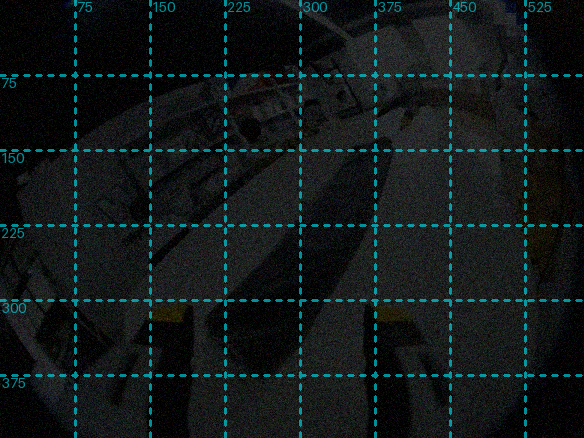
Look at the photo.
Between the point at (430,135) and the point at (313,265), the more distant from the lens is the point at (430,135).
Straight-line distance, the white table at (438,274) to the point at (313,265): 17.0 cm.
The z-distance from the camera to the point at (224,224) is 76.0 cm.
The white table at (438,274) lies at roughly 17.4 cm from the camera.
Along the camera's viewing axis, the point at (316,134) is 170.8 cm out.
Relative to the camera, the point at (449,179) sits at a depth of 28.6 cm.
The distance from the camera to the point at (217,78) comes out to 238.7 cm.
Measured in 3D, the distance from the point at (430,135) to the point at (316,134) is 133.8 cm.
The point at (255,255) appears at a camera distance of 43.6 cm.
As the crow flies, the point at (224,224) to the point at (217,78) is 298.4 cm.
